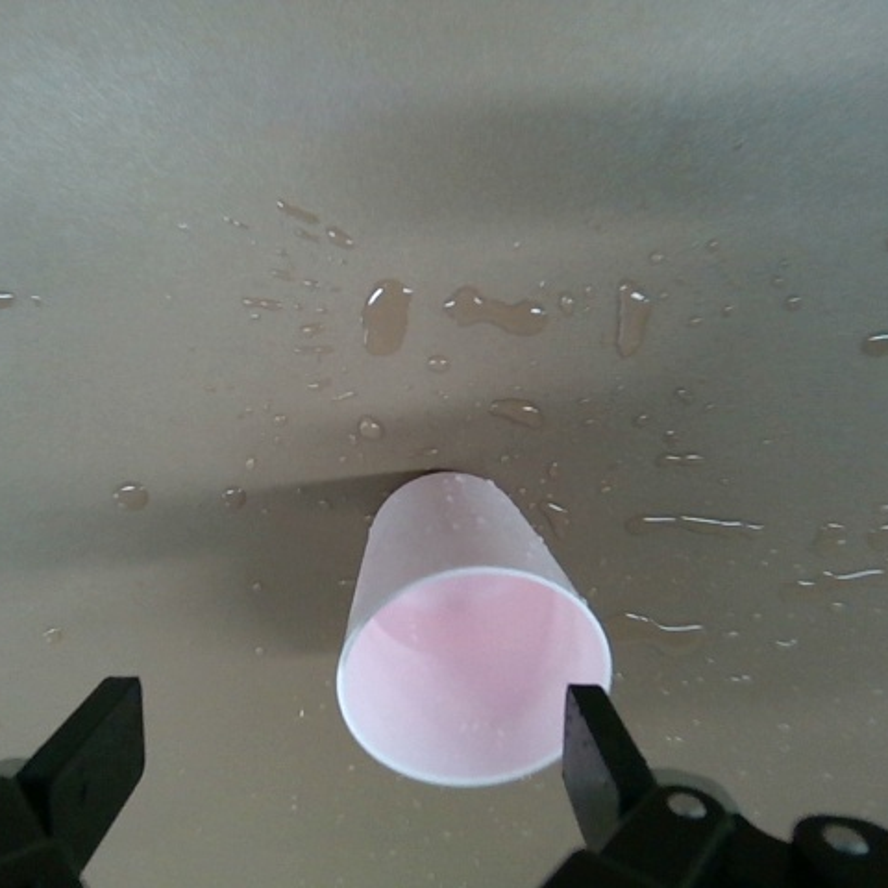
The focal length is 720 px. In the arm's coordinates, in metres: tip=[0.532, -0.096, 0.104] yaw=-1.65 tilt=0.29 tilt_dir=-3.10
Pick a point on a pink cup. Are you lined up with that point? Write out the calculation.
Pink cup: pixel (478, 694)
Spot straight below the gripper: (357, 627)
Error right in the picture ~ 0.038 m
Error up in the picture ~ -0.046 m
Picture right, in the arm's axes = (cos(yaw), sin(yaw)) = (cos(-1.65), sin(-1.65)) = (-0.079, -0.997)
Picture up, in the arm's axes = (-sin(yaw), cos(yaw)) = (0.997, -0.079)
Move = error right * picture right + error up * picture up = 0.038 * (-0.079, -0.997) + (-0.046) * (0.997, -0.079) = (-0.049, -0.034) m
Target = tip + move = (0.532, -0.096) + (-0.049, -0.034) = (0.483, -0.130) m
Length of the move = sqrt((-0.049)**2 + (-0.034)**2) = 0.060 m
Lined up (within 0.02 m)? 0.060 >= 0.02, so no
